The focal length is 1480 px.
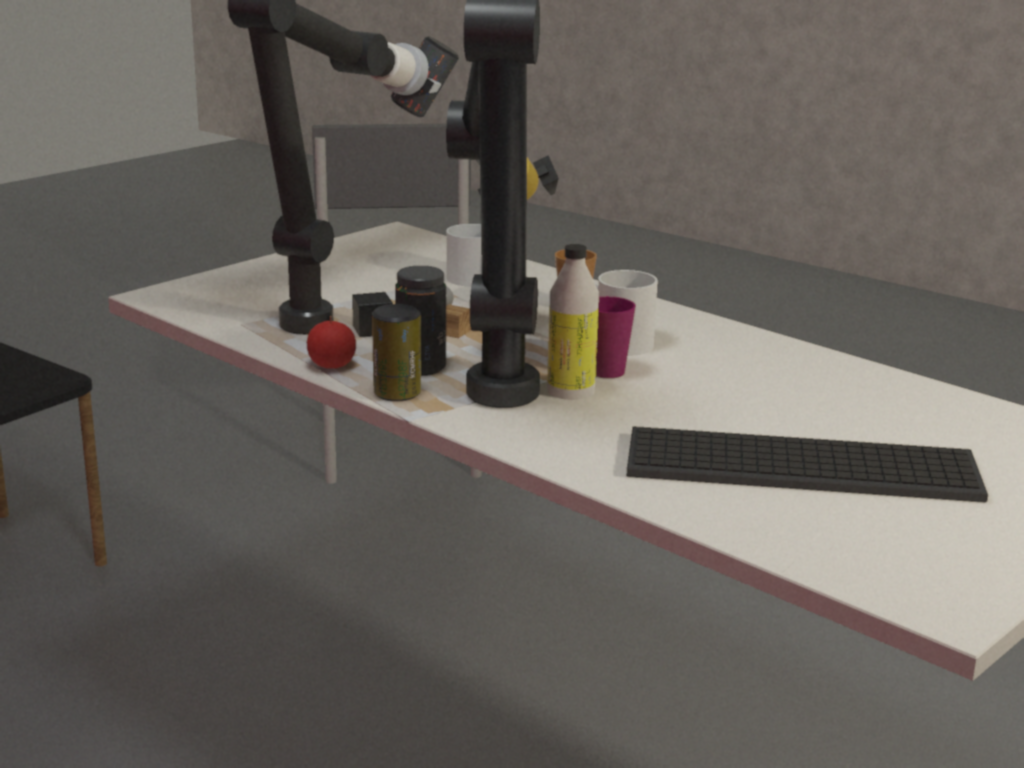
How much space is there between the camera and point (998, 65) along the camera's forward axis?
5.001 meters

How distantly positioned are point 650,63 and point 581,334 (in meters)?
4.030

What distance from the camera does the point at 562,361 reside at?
80.06 inches

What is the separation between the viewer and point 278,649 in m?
3.109

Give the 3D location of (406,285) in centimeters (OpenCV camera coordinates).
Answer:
(-14.8, -13.8, 207.1)

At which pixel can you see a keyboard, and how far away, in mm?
(805, 464), 1830 mm

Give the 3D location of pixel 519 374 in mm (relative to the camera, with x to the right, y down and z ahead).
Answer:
(10, -13, 2029)

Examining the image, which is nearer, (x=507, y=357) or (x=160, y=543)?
(x=507, y=357)

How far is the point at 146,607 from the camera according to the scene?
3256 mm

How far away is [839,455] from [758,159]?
3.964 m

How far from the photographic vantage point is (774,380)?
2.132 metres

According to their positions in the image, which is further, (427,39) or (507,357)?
(427,39)

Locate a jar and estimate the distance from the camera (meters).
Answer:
(431, 307), 2.079 meters

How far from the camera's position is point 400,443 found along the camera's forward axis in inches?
160.60

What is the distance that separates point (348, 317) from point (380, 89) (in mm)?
4597

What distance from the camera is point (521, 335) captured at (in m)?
2.010

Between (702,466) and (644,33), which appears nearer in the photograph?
(702,466)

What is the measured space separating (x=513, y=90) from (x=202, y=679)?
1647 millimetres

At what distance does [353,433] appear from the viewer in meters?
4.136
